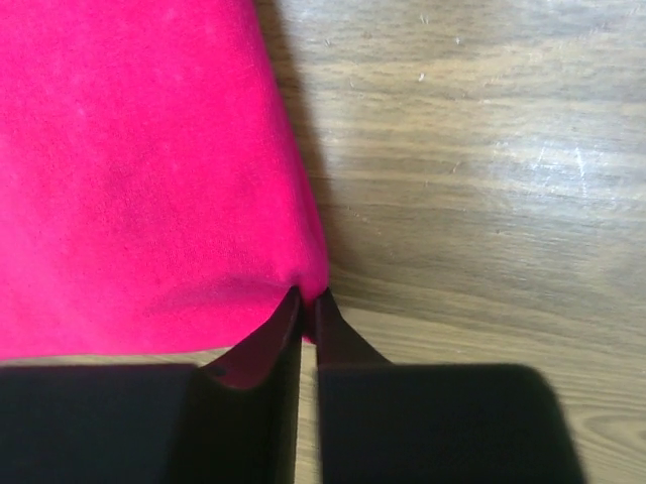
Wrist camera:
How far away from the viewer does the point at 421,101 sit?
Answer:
Roughly 4.3 inches.
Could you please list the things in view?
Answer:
In view are a bright pink-red cloth, a wood-grain surface and the dark jaws of a gripper.
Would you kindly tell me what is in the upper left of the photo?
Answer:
It is a piece of bright pink-red fabric.
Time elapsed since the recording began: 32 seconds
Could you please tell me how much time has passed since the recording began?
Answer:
32 seconds have passed since the recording began.
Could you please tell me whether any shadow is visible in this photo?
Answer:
Yes, there is.
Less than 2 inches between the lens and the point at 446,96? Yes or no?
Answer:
No.
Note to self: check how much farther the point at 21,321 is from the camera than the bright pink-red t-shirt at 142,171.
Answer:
Roughly 2.2 inches.
